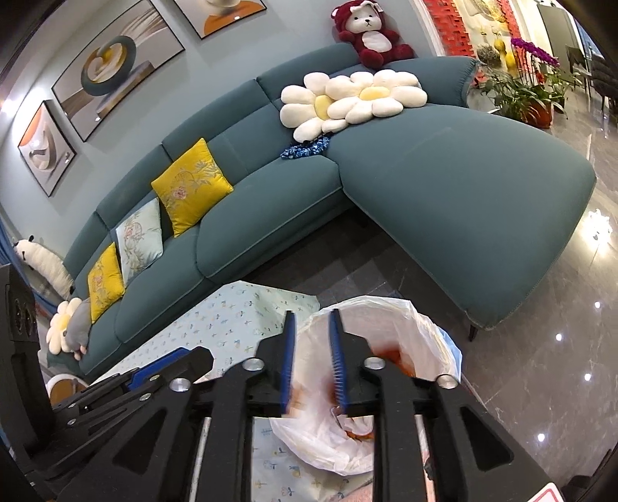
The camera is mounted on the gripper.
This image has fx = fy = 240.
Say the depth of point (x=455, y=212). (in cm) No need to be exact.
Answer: 45
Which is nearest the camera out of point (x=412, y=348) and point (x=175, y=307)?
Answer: point (x=412, y=348)
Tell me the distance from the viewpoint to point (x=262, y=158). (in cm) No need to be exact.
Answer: 124
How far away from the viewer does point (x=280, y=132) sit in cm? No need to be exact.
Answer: 122
